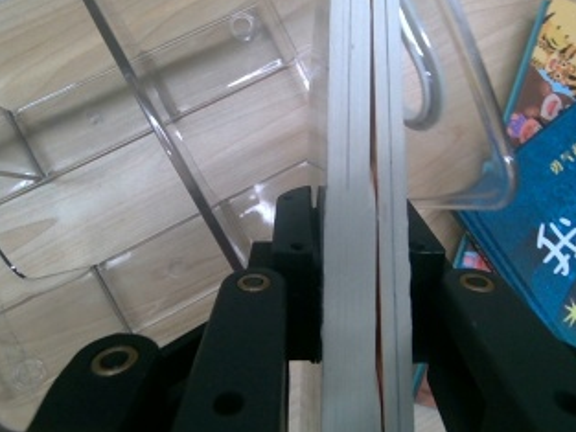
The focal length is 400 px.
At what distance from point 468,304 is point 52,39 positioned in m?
0.258

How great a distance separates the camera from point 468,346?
2.50 inches

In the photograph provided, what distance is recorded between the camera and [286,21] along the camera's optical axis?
24.3 cm

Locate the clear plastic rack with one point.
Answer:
(138, 151)

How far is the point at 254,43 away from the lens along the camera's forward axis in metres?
0.241

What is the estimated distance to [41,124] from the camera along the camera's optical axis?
229 mm

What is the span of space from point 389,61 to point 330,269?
42mm

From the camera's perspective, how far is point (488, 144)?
0.350 feet

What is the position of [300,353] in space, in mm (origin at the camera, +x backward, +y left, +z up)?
(-83, -3, -29)

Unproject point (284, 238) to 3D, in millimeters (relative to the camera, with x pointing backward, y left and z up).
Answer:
(-88, 1, -5)

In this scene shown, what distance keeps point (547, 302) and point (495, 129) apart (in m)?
0.180

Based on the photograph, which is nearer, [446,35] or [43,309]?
[446,35]

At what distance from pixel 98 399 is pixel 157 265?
0.625 feet

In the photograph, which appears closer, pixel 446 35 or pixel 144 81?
pixel 446 35

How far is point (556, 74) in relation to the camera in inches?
9.45

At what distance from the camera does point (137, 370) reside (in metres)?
0.059

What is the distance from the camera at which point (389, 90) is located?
7.6 cm

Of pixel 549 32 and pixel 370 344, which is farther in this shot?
pixel 549 32
